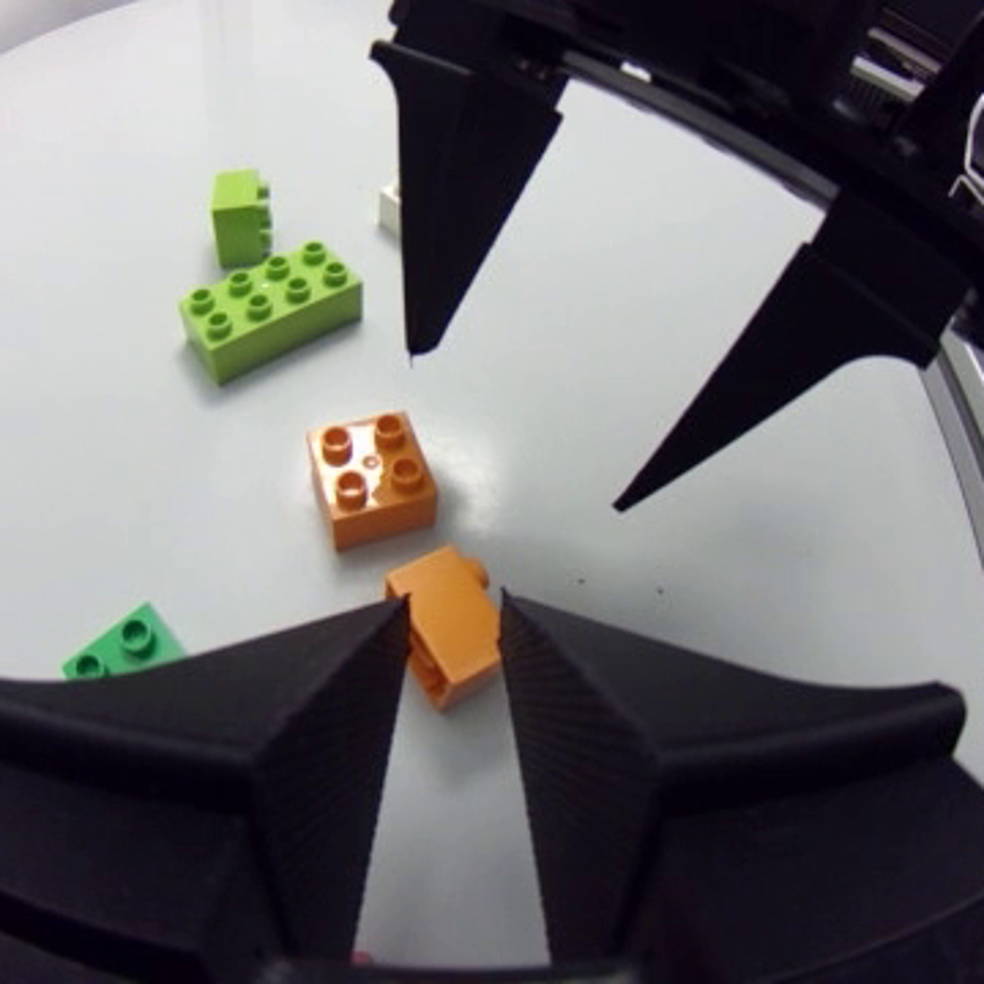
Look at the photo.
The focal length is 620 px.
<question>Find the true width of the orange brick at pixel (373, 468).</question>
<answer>roughly 3.2 cm</answer>
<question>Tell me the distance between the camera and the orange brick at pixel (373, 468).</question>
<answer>roughly 17.7 cm</answer>
